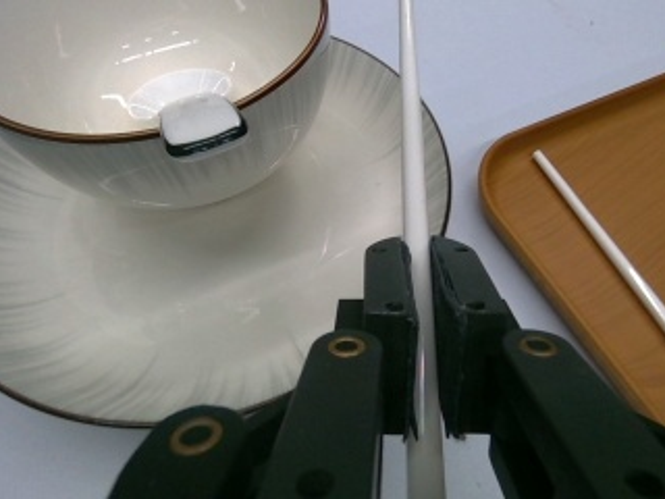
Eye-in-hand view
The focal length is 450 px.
Please determine whether the white bowl near (117, 63) is closer to the camera than pixel (630, 327).
No
What is the distance between the camera and pixel (256, 310) (inches)? No need to be exact.
About 6 inches from the camera.
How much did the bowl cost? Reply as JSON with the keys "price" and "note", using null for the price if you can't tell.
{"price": null, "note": "I can't tell the bowl's price from the photo."}
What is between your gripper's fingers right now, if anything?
A thin white stick, like a chopstick
Is the white spoon near (200, 123) further away from the camera than the white ribbed plate near (138, 302)?
No
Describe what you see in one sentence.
A dark gripper holds a thin white stick over a pale surface, beside a white bowl with a brown rim on a ribbed white plate, with a second white stick on a brown tray to the right.
What's the range from the camera to pixel (447, 136) (inches)? No need to be exact.
8 inches from the camera.
